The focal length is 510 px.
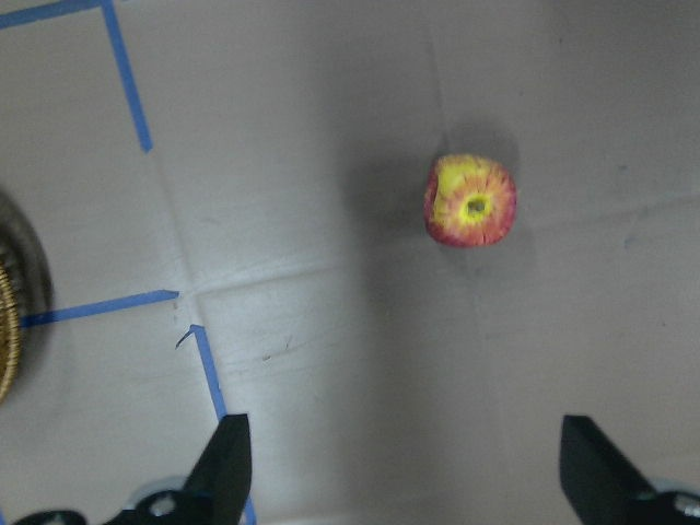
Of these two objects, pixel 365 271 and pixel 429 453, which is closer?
pixel 365 271

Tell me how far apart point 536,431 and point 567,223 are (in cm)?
18.7

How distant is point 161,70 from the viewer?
39.7cm

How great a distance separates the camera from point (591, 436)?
0.430ft

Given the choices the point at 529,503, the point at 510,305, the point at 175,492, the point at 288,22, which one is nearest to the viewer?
the point at 175,492

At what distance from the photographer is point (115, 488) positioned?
0.469m

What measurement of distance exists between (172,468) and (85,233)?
0.225 meters

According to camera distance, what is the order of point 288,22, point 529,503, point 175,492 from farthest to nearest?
point 529,503 → point 288,22 → point 175,492

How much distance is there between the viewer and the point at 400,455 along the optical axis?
46.0cm

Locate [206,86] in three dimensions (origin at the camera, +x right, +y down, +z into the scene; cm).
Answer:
(-11.6, -14.0, 39.9)

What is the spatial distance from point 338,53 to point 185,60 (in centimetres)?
12.0

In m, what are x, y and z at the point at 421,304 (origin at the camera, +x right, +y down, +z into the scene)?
(0.058, 0.034, 0.432)

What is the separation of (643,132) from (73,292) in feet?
1.602

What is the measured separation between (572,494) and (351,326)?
30.5 centimetres

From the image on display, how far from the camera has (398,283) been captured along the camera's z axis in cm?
42.9

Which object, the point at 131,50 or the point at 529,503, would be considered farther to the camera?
the point at 529,503

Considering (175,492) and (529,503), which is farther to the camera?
(529,503)

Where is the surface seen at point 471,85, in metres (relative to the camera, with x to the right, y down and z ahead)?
(0.093, -0.140, 0.398)

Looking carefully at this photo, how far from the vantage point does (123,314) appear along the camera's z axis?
436 millimetres

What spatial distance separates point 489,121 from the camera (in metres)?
0.404

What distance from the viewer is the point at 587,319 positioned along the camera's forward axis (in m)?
0.434

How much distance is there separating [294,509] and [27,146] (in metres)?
0.390

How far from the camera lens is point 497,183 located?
0.351 m
